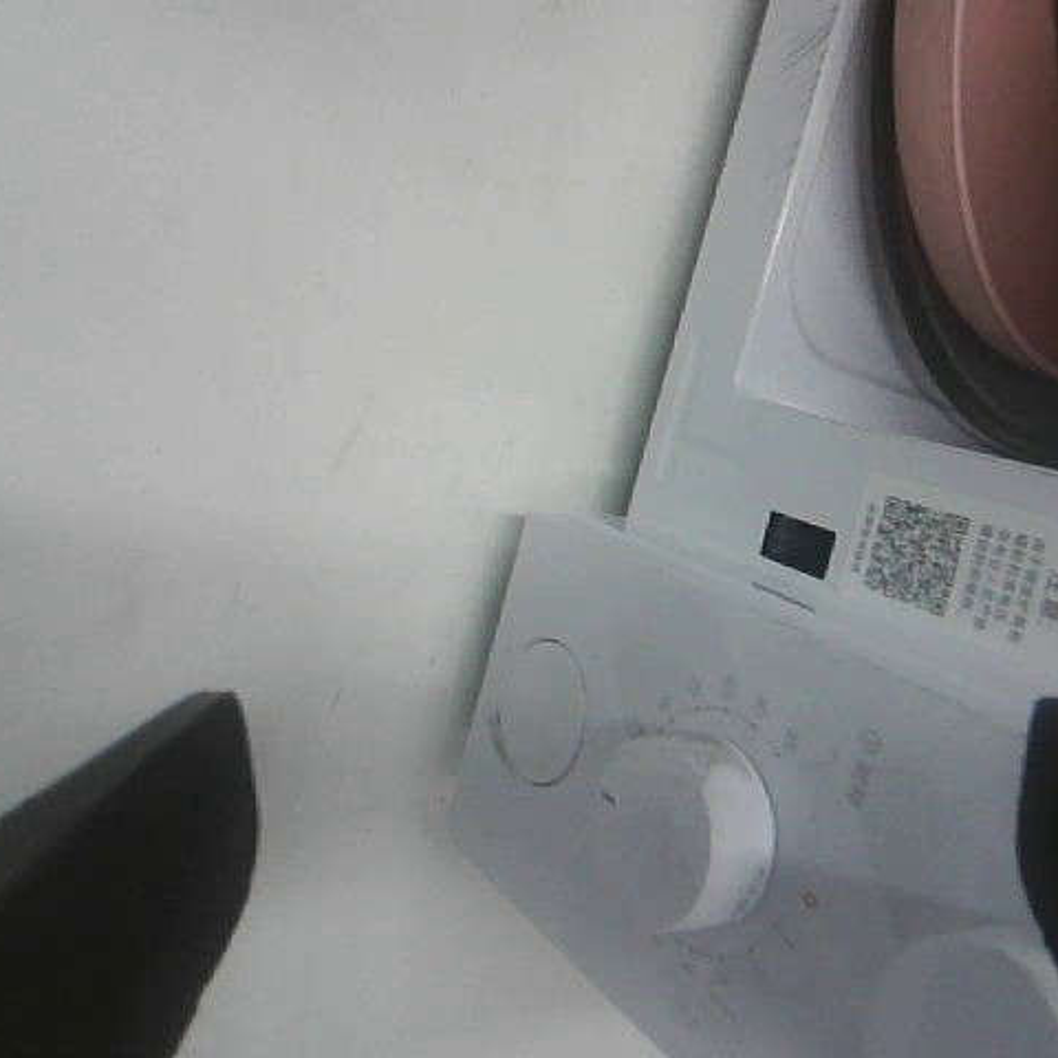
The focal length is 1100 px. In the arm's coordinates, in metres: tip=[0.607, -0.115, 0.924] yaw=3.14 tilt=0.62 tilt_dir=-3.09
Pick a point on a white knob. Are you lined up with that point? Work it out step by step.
White knob: at (697, 827)
Where the gripper would land if lowered vertically: (187, 420)
Gap right in the image ~ 0.054 m
Gap up in the image ~ -0.062 m
Image right, in the arm's axes = (cos(yaw), sin(yaw)) = (cos(3.14), sin(3.14)) = (-1.000, 0.002)
Image up, in the arm's axes = (-sin(yaw), cos(yaw)) = (-0.002, -1.000)
Move = gap right * image right + gap up * image up = 0.054 * (-1.000, 0.002) + (-0.062) * (-0.002, -1.000) = (-0.054, 0.062) m
Goal = tip + move = (0.607, -0.115) + (-0.054, 0.062) = (0.553, -0.053) m
Length of the move = sqrt((-0.054)**2 + 0.062**2) = 0.082 m
Lined up (within 0.02 m)? 0.082 >= 0.02, so no
